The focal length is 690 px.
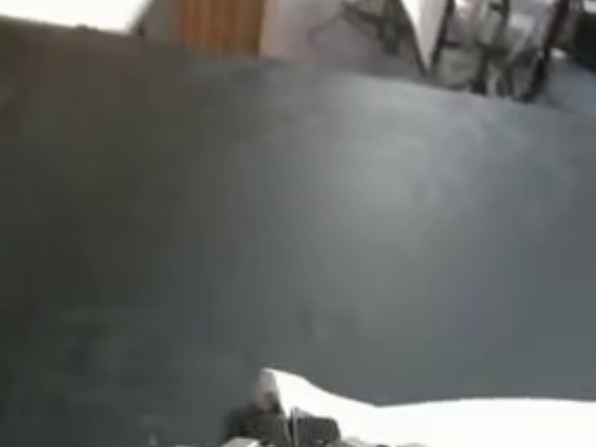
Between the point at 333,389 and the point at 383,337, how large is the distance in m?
0.040

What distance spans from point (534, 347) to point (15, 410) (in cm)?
20.7

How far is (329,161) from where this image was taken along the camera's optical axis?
1.314ft

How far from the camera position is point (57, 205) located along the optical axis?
316 mm

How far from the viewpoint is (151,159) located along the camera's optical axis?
1.205 ft

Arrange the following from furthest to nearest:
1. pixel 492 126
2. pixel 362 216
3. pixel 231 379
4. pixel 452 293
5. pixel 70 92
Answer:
pixel 492 126 → pixel 70 92 → pixel 362 216 → pixel 452 293 → pixel 231 379

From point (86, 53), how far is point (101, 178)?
0.171 meters

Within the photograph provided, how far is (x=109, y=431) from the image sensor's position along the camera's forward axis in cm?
21.7

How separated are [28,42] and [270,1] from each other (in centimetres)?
53.7

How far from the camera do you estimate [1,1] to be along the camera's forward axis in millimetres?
562

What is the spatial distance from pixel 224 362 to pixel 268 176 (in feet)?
0.475

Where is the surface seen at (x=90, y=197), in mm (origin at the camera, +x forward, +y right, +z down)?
(328, -100, -12)

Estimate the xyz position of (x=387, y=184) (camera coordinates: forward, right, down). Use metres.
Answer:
(0.391, 0.050, -0.021)

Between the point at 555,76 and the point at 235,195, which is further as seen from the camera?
the point at 555,76

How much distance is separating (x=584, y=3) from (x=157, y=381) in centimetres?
403.6

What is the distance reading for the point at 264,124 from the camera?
428 millimetres

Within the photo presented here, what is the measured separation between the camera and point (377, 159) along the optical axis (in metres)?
0.414

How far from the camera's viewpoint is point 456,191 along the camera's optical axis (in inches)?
15.69

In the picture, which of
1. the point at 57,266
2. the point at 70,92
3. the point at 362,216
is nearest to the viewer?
the point at 57,266

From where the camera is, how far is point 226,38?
1022 millimetres

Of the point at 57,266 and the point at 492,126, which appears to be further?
the point at 492,126

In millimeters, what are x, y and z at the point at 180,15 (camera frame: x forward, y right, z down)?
(1070, -183, -319)
